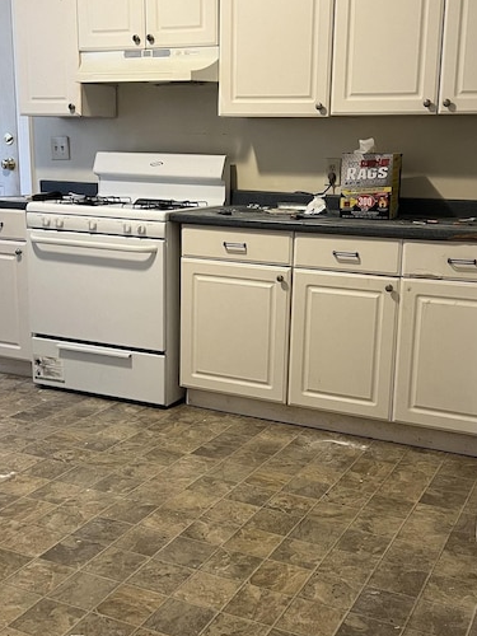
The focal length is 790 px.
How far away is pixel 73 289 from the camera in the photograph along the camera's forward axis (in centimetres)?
375

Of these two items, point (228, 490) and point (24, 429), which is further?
point (24, 429)

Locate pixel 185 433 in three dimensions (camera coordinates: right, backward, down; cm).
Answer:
(-23, -336, 49)

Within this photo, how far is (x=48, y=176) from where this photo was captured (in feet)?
14.7

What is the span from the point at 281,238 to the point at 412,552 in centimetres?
144

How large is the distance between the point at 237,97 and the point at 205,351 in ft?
3.76

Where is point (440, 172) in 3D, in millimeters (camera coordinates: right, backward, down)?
(894, -3495, -643)

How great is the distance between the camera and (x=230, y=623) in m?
2.01

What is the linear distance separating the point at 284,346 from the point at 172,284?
60 centimetres

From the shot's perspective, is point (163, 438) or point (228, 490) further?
point (163, 438)

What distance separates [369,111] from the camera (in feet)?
10.8

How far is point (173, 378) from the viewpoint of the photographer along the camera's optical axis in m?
3.66

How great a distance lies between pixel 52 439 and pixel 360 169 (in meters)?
1.72

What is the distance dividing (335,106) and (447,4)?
1.91 ft

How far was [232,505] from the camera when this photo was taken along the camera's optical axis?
2.68 m

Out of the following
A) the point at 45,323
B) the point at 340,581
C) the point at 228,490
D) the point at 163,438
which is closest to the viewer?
the point at 340,581

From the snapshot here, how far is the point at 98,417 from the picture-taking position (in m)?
3.53

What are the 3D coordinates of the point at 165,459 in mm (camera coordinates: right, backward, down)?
(-283, -3065, 554)

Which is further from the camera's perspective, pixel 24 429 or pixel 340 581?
pixel 24 429

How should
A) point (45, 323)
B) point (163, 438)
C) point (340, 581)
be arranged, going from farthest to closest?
1. point (45, 323)
2. point (163, 438)
3. point (340, 581)

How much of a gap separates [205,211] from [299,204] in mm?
497

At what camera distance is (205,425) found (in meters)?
3.46

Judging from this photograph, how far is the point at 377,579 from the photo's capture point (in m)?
2.24
